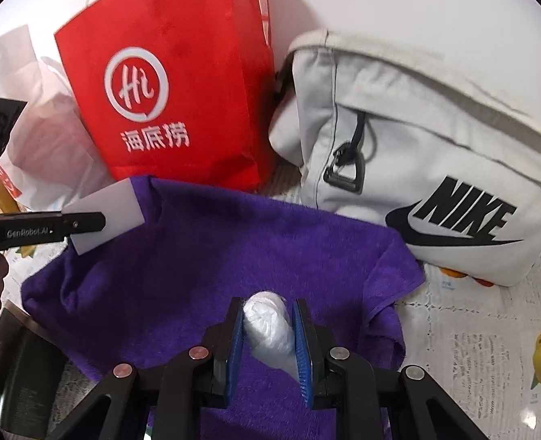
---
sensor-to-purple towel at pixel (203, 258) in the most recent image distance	23.3 cm
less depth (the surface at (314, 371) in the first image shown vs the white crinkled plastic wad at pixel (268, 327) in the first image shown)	The surface at (314, 371) in the first image shown
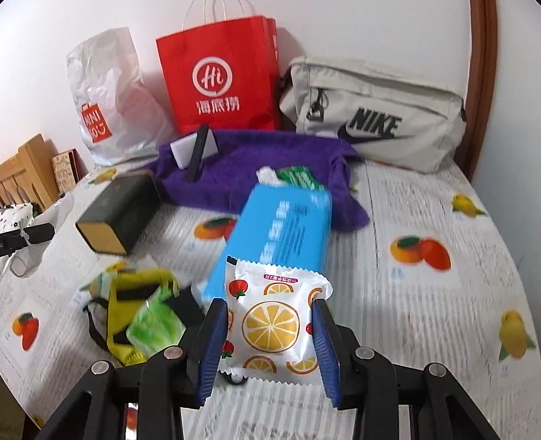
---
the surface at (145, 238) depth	32.0 cm
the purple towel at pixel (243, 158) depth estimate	46.1 cm
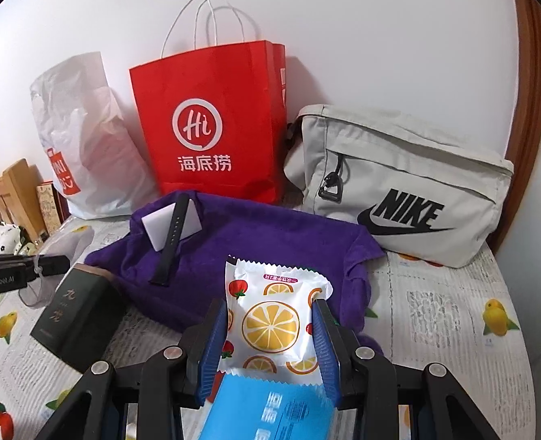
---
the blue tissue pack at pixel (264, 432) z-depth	12.0 cm
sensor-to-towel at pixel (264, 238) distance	36.5 cm
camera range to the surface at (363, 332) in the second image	19.8 cm
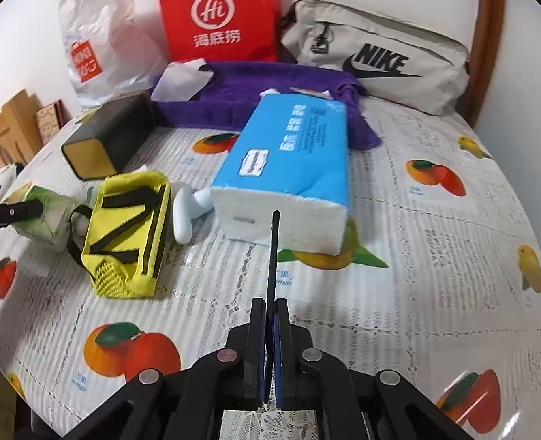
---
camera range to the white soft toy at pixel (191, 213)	19.7 cm
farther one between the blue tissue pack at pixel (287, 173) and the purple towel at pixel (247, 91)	The purple towel
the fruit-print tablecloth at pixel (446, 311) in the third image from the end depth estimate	19.9 cm
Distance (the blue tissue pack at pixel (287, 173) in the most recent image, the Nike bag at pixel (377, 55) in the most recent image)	35.6 cm
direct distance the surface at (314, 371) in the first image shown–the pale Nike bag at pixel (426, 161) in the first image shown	16.0 cm
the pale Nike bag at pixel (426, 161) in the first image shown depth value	15.2 cm
